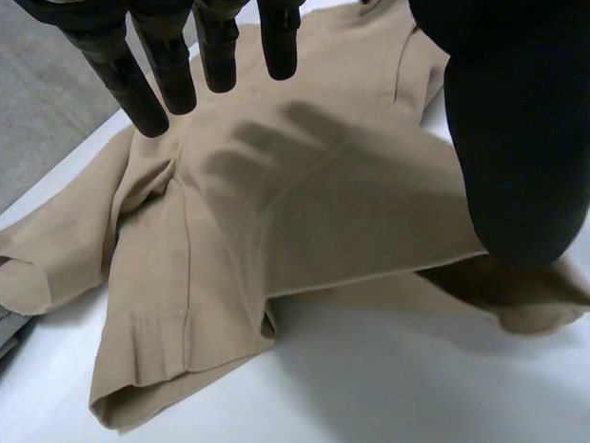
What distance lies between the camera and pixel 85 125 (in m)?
0.677

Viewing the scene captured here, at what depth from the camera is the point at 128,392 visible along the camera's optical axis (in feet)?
0.682

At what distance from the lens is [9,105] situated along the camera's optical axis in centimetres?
59.9

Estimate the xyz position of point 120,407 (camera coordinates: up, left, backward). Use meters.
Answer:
(-0.103, 0.096, -0.203)

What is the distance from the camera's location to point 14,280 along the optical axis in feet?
0.898

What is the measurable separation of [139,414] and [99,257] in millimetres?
133

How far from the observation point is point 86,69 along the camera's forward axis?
654 millimetres

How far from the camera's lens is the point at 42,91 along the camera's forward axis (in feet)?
2.041

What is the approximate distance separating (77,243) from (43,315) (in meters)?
0.075

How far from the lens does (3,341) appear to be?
0.270 metres

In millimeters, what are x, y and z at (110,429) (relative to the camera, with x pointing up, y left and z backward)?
(-113, 100, -200)

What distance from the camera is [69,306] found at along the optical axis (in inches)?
11.49

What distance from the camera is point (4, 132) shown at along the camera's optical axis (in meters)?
0.603

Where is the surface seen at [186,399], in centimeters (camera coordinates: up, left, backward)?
(-9.5, 5.8, -19.7)
